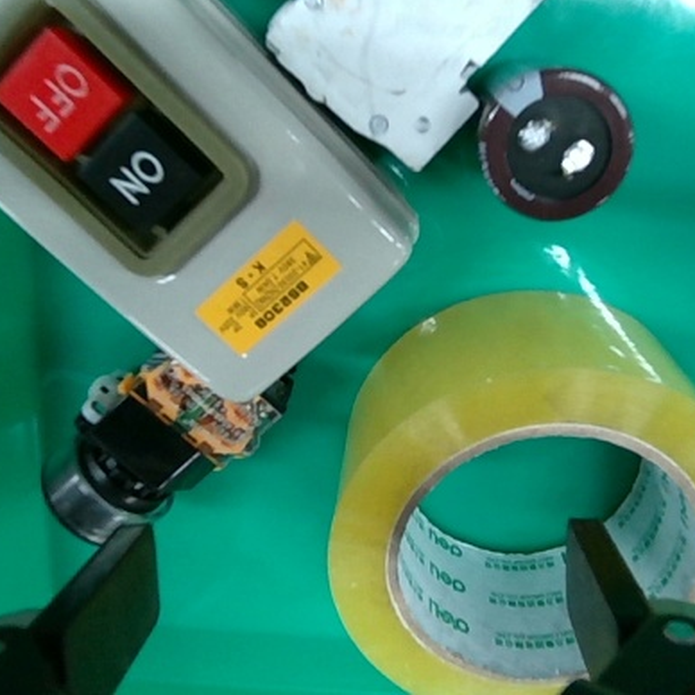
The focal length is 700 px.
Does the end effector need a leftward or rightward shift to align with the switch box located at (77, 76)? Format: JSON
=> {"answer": "left"}
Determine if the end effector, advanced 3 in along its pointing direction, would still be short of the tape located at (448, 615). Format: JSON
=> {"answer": false}
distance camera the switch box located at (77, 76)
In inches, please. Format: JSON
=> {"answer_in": 5.0}
